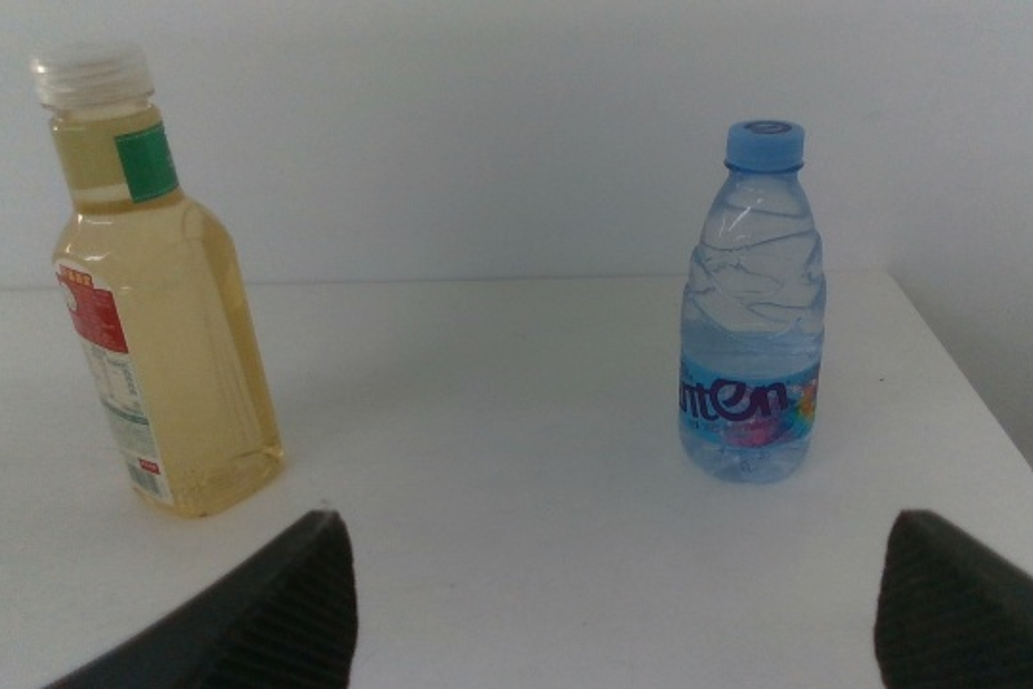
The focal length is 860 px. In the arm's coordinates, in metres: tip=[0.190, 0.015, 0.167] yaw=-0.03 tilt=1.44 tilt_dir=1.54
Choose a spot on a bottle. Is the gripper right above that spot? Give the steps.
Bottle: at (144, 255)
Where the gripper would land: below the image
Offset right in the image ≈ -0.177 m
Offset up in the image ≈ 0.230 m
Image right, in the arm's axes = (cos(yaw), sin(yaw)) = (cos(-0.03), sin(-0.03)) = (1.000, -0.030)
Image up, in the arm's axes = (-sin(yaw), cos(yaw)) = (0.030, 1.000)
Move = offset right × image right + offset up × image up = -0.177 × (1.000, -0.030) + 0.230 × (0.030, 1.000) = (-0.170, 0.235) m
Goal = tip + move = (0.190, 0.015) + (-0.170, 0.235) = (0.020, 0.250) m
Length of the move = √((-0.170)² + 0.235²) = 0.290 m
Lined up (within 0.02 m)? 0.290 ≥ 0.02, so no
